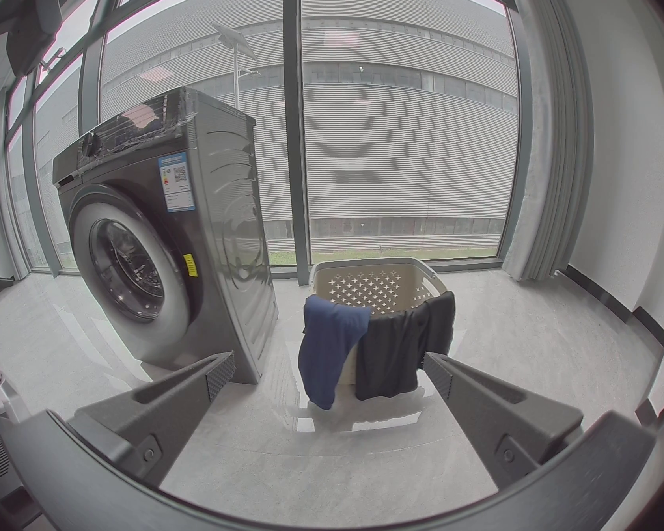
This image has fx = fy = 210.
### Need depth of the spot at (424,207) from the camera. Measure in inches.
Maybe 45.7 in.

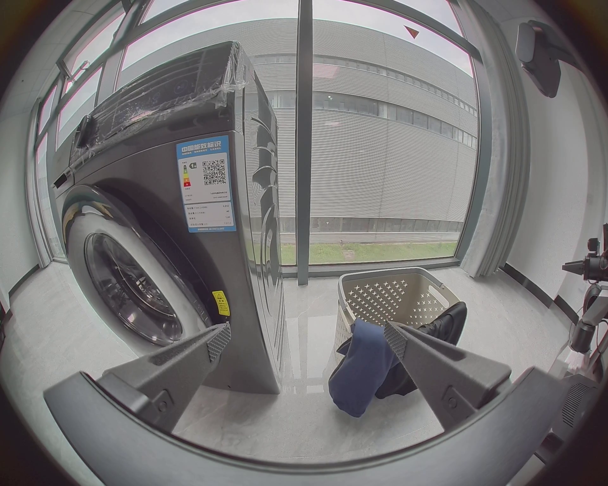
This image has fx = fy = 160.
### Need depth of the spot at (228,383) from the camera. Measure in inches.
Maybe 15.5 in.

